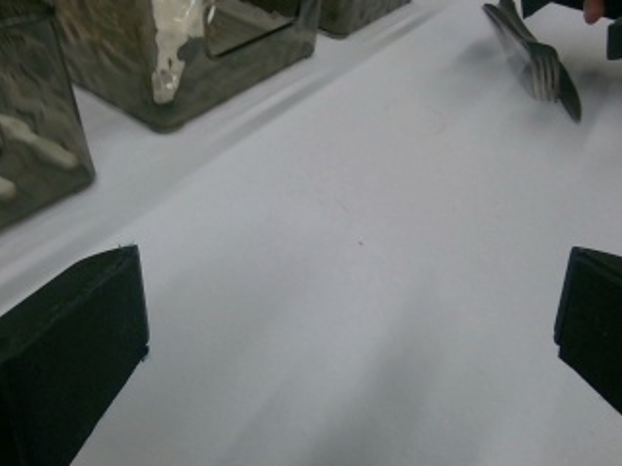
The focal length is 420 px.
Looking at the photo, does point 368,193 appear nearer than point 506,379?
No

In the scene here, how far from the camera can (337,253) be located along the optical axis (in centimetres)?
19.1

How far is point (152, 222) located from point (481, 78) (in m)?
0.273

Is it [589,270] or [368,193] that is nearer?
[589,270]

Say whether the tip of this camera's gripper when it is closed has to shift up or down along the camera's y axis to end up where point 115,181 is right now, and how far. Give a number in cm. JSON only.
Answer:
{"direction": "up", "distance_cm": 3.3}

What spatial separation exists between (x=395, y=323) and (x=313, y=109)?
155 mm

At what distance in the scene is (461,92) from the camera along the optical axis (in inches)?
12.22

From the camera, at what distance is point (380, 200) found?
21.8cm

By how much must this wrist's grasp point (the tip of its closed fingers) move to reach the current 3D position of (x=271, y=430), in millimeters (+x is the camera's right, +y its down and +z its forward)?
(-23, 56, 23)

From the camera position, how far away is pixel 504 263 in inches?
7.85

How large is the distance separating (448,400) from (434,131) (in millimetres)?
176

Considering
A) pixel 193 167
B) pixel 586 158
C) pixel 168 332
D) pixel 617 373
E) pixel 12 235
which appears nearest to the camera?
pixel 617 373

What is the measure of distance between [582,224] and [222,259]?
0.190 meters

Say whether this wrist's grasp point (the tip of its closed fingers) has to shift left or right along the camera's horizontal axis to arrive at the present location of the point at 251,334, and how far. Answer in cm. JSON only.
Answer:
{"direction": "left", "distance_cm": 3.2}

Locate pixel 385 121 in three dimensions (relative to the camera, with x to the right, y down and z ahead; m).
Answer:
(0.048, -0.072, 0.271)

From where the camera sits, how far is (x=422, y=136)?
0.264 metres

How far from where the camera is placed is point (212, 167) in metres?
0.220

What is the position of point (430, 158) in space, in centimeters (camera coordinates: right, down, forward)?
(7.1, -4.4, 25.0)

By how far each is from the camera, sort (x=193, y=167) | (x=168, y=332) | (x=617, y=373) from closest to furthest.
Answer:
1. (x=617, y=373)
2. (x=168, y=332)
3. (x=193, y=167)

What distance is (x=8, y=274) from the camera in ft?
0.535

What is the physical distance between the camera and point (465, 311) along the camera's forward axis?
0.178 m

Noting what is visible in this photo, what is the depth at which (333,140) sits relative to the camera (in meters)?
0.249

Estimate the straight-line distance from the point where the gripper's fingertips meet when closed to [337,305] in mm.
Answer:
62

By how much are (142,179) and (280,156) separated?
0.238ft

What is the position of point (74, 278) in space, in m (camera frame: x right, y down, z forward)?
(-0.041, 0.008, 0.074)

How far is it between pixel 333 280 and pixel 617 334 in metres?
0.116
